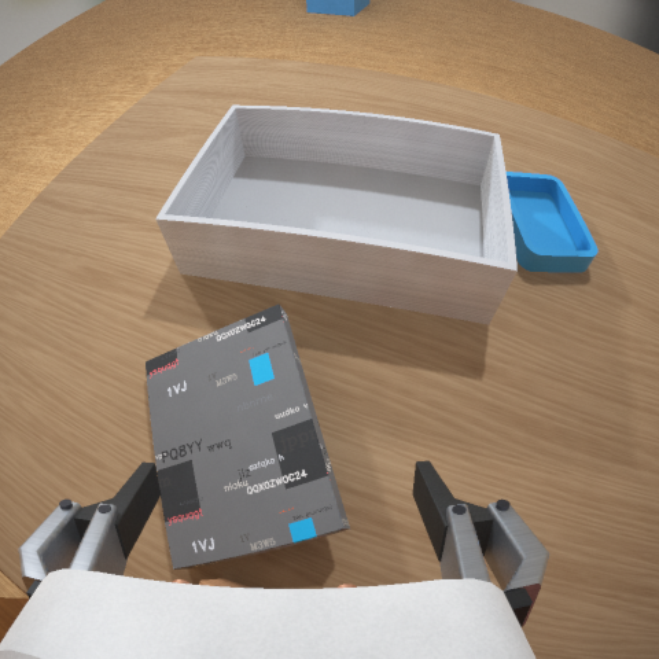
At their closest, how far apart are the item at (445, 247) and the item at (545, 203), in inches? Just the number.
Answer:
0.2
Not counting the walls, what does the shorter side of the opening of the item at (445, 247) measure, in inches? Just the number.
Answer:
5.1
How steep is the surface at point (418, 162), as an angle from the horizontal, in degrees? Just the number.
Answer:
90
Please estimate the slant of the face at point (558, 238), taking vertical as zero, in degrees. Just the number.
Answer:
90
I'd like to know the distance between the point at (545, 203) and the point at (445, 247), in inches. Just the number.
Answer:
4.6
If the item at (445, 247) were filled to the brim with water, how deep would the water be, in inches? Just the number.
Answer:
2.0
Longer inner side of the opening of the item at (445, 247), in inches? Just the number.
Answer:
8.1
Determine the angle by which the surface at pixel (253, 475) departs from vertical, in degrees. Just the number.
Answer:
75
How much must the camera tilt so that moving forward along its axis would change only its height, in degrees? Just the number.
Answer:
31
